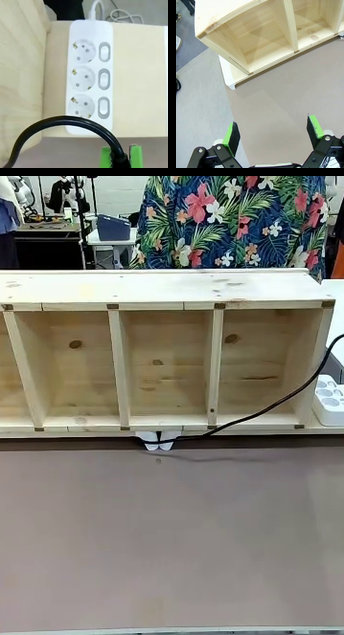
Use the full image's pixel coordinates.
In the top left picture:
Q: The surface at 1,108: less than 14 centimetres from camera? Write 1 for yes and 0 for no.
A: 0
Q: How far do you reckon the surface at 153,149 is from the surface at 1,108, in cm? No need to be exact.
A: 31 centimetres
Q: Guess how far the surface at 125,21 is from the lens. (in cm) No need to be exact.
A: 139 centimetres
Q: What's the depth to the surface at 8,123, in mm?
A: 200 millimetres
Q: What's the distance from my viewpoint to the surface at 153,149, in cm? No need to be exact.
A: 40 centimetres
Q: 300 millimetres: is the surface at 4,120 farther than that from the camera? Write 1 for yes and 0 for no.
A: 0
